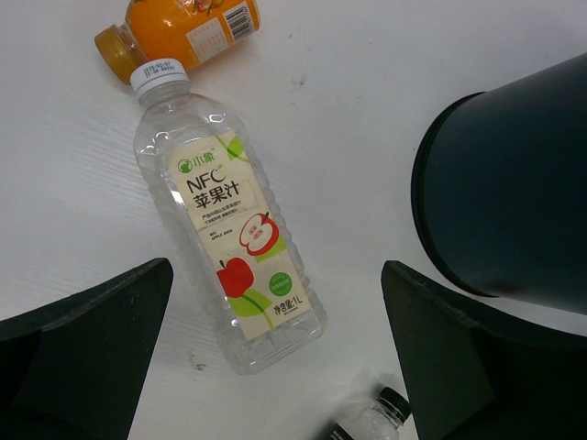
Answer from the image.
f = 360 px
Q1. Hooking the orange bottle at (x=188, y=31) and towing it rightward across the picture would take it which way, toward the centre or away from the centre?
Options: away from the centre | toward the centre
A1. toward the centre

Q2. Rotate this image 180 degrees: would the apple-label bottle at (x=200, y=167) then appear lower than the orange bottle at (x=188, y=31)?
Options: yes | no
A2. no

